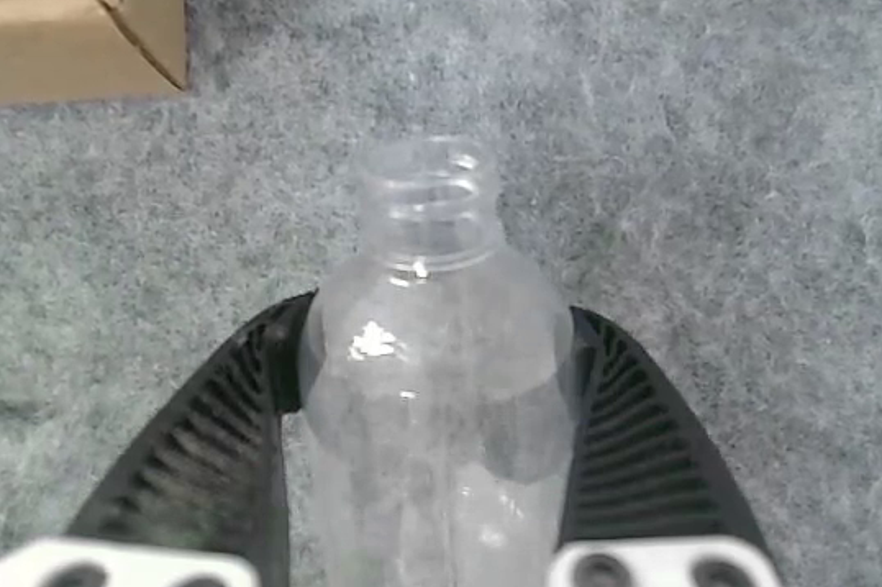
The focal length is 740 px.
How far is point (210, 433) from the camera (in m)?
0.096
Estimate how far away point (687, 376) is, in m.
0.194
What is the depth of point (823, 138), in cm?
20.8
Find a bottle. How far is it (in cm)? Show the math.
Location: (440, 384)
Endpoints: (300, 368), (572, 368)
Size in pixels = 572 - 300 = 272 px
True size ~ 4.6 cm
Depth = focal length * true size / size in pixels = 740 * 4.6 / 272 = 12.5 cm
